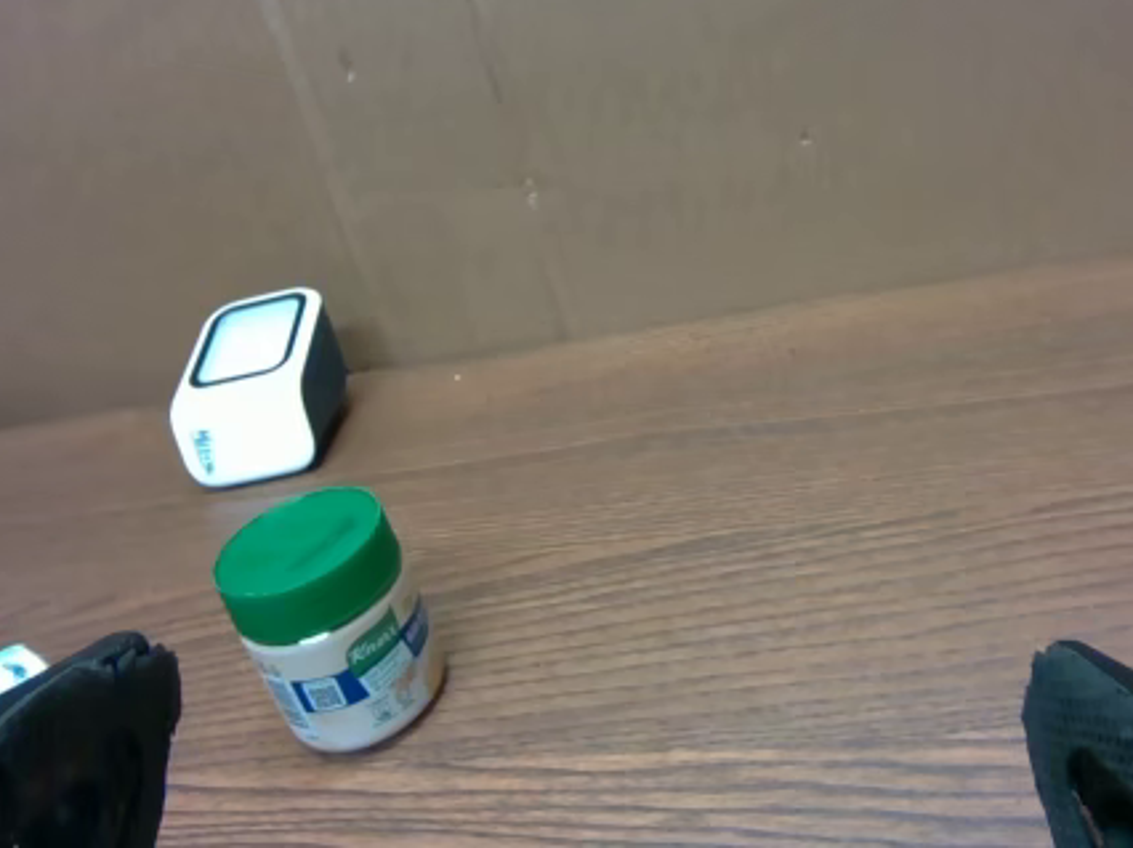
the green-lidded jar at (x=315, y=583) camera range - 30.2 cm
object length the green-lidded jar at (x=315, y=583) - 10.1 cm
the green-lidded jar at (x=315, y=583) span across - 5.9 cm
